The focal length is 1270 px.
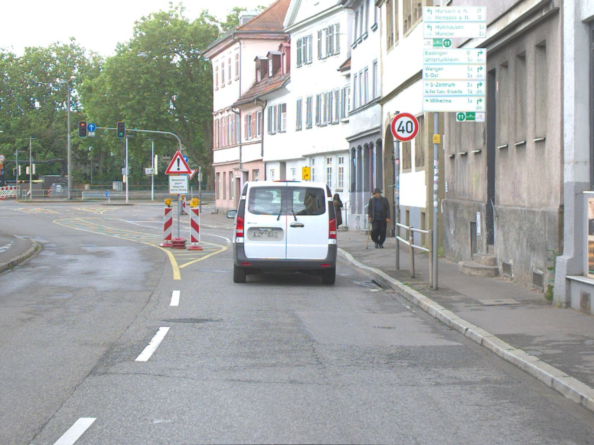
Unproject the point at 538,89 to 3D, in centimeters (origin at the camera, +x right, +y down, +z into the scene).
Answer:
(376, -205, 1984)

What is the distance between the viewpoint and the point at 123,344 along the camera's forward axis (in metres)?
13.5

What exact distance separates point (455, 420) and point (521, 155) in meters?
12.7

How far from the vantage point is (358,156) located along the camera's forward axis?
58.0 metres

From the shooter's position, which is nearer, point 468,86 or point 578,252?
point 578,252

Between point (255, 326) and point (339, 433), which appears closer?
point (339, 433)

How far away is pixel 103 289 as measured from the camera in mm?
22030

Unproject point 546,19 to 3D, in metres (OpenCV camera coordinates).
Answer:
(3.64, -2.94, 18.59)

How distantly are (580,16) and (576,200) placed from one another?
242cm

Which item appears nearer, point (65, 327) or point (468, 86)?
point (65, 327)

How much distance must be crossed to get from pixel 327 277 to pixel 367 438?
1424 centimetres

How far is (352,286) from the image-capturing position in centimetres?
2372

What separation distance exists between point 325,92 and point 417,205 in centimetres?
2655

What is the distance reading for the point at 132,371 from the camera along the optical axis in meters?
11.5

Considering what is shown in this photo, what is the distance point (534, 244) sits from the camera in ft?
66.4

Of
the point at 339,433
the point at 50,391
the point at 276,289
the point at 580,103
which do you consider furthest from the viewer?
the point at 276,289

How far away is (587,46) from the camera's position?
1634 centimetres

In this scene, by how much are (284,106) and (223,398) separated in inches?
2404

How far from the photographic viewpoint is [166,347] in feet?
43.1

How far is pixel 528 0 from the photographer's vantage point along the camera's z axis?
19.3m

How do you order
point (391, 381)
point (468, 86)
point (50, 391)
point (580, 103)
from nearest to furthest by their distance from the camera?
point (50, 391) → point (391, 381) → point (580, 103) → point (468, 86)

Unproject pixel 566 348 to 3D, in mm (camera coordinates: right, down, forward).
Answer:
(2723, 1268, 12871)

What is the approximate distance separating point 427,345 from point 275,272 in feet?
27.3
